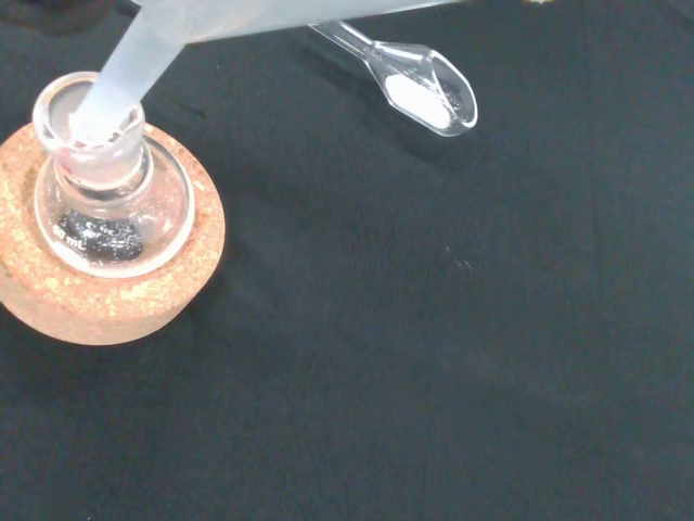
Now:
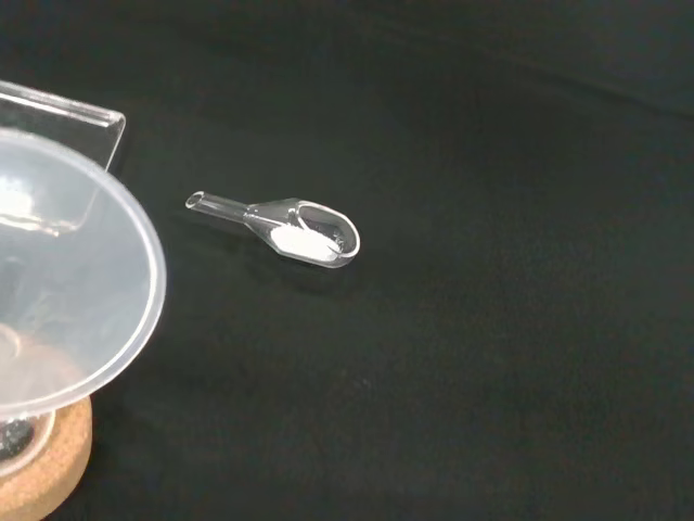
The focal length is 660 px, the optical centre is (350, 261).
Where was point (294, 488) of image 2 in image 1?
[395, 356]
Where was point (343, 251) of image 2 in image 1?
[458, 118]
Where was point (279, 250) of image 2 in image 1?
[392, 101]
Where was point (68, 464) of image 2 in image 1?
[197, 278]
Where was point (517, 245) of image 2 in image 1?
[609, 159]
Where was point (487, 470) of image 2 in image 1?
[569, 376]
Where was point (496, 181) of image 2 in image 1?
[594, 87]
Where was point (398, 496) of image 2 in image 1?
[490, 384]
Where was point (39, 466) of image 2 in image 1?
[167, 273]
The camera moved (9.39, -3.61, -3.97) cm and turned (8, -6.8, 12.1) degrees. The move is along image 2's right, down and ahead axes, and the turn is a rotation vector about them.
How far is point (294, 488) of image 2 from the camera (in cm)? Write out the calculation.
Same point in image 1: (395, 356)
Lens distortion: small
Without the rotation = (395, 356) rotated by (-8, 6.8, -12.1) degrees = (507, 434)
Parallax in x = 507 - 294 = 213 px
Pixels from centre = 507 - 350 = 157 px
Depth = (focal length · move right - pixels from centre · move ahead) / parallax = (660 · 9.39 - 157 · (-3.97)) / 213 = (6197.4 - (-623.29)) / 213 = 6820.69 / 213 = 32.0 cm
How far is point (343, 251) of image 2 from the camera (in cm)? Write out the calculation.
Same point in image 1: (458, 118)
Lens distortion: small
Without the rotation = (458, 118) rotated by (-8, 6.8, -12.1) degrees = (513, 182)
Parallax in x = 513 - 343 = 170 px
Pixels from centre = 513 - 350 = 163 px
Depth = (focal length · move right - pixels from centre · move ahead) / parallax = (660 · 9.39 - 163 · (-3.97)) / 170 = (6197.4 - (-647.11)) / 170 = 6844.51 / 170 = 40.3 cm
